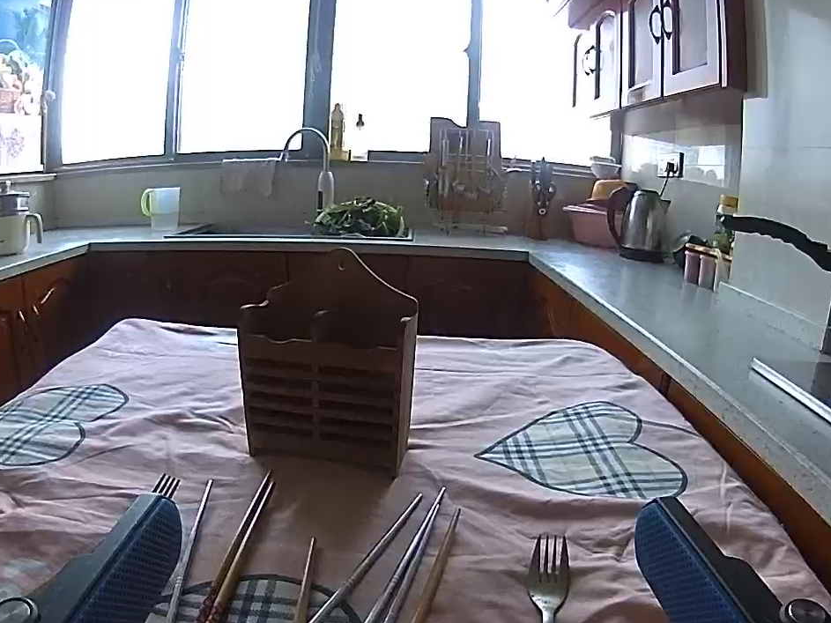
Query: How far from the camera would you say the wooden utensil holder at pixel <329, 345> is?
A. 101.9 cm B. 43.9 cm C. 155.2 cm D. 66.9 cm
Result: B
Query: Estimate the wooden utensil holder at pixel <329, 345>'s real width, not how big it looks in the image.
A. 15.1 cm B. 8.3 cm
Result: A
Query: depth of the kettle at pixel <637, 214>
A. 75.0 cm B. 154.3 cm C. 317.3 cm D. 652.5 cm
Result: B
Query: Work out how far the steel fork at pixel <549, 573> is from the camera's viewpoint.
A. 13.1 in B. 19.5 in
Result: A
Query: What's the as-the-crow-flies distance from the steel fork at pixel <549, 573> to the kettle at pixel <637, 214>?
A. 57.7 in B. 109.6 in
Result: A
